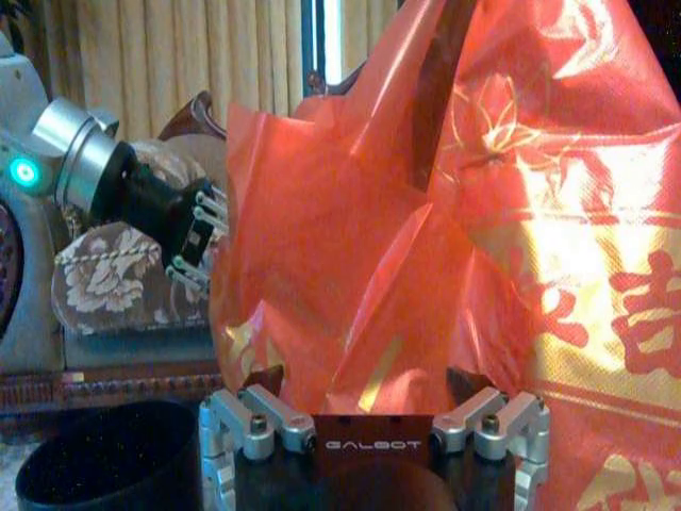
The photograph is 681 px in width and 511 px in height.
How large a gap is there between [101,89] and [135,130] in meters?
0.26

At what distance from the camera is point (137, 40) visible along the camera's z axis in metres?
2.19

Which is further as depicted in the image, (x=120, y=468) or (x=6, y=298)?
(x=6, y=298)

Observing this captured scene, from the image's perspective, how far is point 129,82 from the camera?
223.2cm

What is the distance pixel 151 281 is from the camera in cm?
88.1

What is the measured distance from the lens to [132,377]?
3.186 ft

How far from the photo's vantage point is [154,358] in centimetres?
98.7

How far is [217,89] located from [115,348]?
5.620 ft

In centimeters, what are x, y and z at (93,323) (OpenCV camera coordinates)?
(-63.8, 11.5, 87.0)

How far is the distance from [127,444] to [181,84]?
2.14 m

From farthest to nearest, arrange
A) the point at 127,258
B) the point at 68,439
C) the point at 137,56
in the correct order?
the point at 137,56, the point at 127,258, the point at 68,439

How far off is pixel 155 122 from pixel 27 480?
2237 mm

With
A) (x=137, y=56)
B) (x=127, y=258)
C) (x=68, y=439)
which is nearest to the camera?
(x=68, y=439)

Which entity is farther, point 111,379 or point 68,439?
point 111,379

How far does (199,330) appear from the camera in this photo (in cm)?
98.0

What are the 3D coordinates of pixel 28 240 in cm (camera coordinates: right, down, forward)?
(-83.4, -4.5, 90.4)

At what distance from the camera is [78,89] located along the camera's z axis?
7.172 ft

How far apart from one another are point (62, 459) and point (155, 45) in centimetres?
226.1

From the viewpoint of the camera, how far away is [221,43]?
225.5 centimetres

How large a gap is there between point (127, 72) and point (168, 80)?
252 mm

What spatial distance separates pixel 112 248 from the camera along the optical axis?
880 millimetres

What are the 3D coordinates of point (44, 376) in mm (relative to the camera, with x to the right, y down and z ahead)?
(-826, 234, 944)
